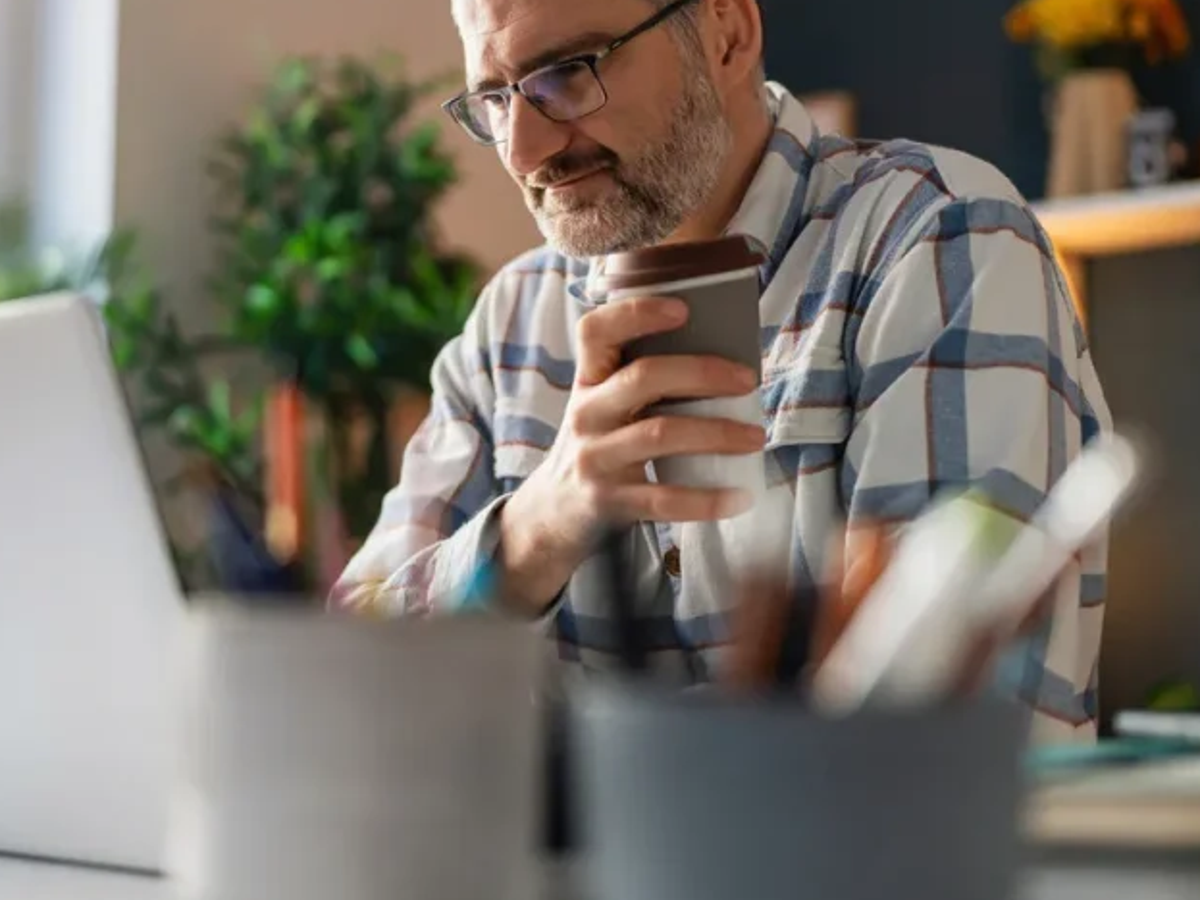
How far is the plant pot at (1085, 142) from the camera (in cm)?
284.2
